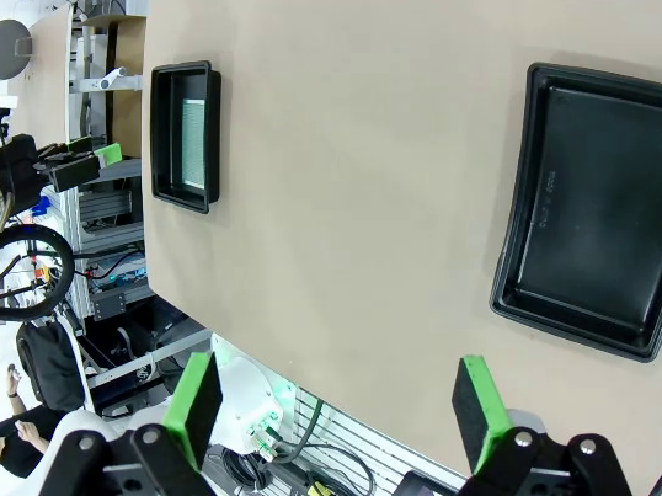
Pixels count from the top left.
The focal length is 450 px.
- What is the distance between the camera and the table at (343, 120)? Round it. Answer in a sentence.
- It's about 41cm away.
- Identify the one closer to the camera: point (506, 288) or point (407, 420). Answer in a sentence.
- The nearer one is point (506, 288).
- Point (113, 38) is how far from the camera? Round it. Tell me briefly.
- Around 153cm.
